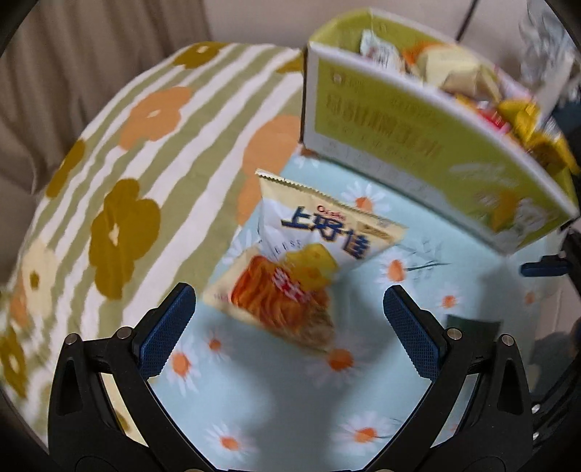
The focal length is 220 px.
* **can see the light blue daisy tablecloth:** 1
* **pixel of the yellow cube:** not in view
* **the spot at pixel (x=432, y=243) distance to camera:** 0.206 m
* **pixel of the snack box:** (x=417, y=138)
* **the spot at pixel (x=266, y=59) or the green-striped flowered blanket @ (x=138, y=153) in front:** the green-striped flowered blanket @ (x=138, y=153)
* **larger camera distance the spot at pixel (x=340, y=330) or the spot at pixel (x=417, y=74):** the spot at pixel (x=417, y=74)
